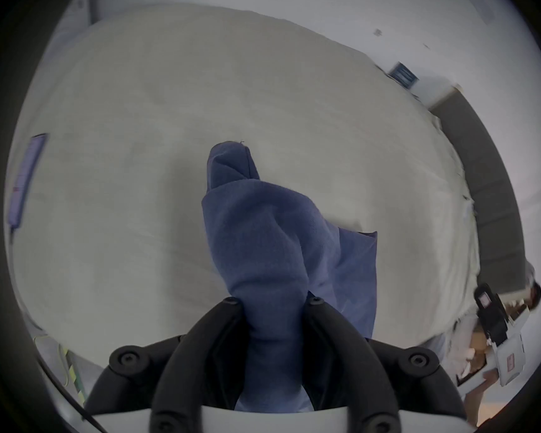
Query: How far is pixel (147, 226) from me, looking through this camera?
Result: 5.9 inches
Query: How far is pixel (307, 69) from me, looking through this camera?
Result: 11.9 inches
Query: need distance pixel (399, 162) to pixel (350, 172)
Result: 7.2 inches
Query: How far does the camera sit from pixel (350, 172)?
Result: 9.9 inches
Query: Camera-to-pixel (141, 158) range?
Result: 6.3 inches
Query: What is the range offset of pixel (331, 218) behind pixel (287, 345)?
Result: 5.5 inches
